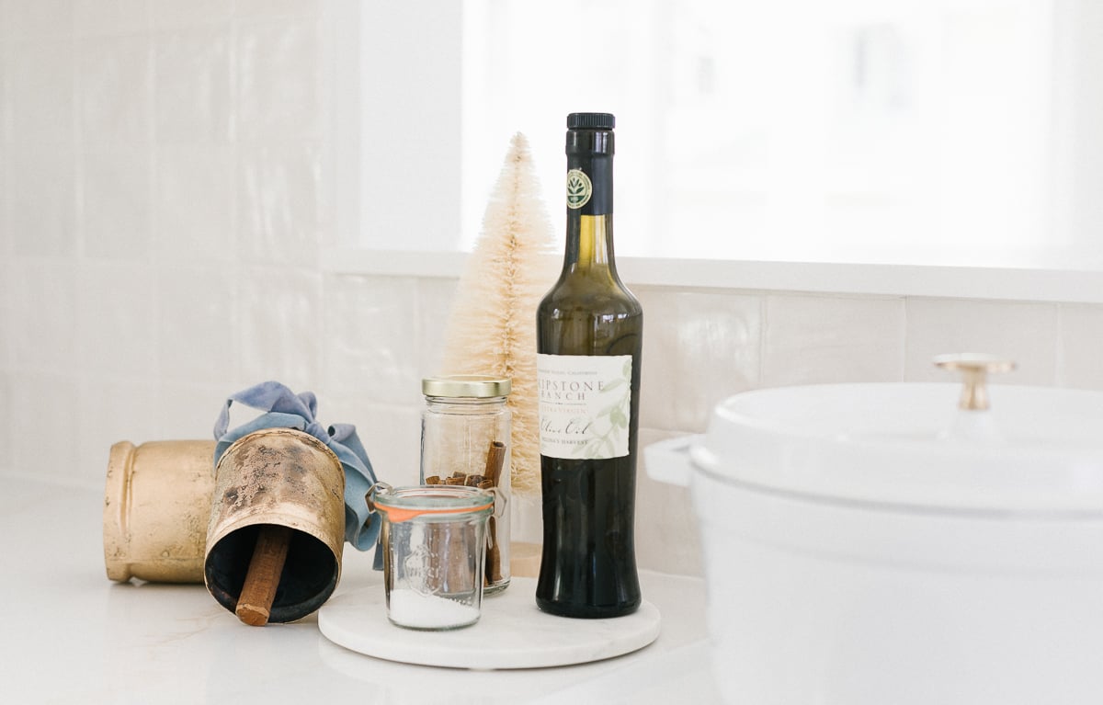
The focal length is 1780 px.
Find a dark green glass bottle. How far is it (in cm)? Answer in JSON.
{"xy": [589, 395], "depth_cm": 109.2}
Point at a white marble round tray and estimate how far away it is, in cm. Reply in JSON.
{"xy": [490, 633], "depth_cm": 107.8}
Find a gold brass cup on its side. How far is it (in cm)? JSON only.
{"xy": [279, 501], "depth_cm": 110.2}
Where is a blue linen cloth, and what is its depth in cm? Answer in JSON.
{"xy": [331, 435], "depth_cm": 126.7}
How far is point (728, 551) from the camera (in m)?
0.835
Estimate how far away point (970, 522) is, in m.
0.781
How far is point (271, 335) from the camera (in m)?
1.507
